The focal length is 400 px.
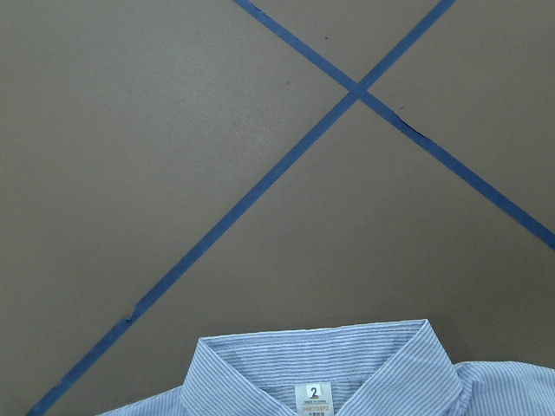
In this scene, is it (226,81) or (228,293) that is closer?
(228,293)

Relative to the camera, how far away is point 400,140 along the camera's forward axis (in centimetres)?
32.5

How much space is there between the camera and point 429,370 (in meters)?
0.268

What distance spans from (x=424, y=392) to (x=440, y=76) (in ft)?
0.805

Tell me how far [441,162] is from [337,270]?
0.389 ft

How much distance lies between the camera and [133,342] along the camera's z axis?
30.5cm

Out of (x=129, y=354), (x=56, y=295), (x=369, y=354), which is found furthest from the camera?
(x=56, y=295)

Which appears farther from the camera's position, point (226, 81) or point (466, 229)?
point (226, 81)

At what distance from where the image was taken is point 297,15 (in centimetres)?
37.2

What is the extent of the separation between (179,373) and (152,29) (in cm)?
31.4

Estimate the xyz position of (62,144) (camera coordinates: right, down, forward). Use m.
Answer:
(-0.197, -0.057, 0.367)

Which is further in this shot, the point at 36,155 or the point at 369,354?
the point at 36,155

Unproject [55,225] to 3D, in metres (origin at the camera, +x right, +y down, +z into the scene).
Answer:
(-0.191, 0.016, 0.344)

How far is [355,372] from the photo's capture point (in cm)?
28.1

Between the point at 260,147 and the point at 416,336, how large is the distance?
0.189 m

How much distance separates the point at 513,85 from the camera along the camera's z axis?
32.4cm

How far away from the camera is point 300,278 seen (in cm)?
30.5

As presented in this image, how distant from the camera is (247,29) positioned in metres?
0.375

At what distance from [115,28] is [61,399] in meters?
0.336

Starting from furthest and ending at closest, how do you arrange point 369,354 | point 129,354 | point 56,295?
point 56,295 > point 129,354 > point 369,354

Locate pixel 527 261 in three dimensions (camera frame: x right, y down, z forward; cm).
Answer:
(17.8, 3.9, 28.7)

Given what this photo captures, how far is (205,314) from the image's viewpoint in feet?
1.006

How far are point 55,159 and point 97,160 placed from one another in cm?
4.1
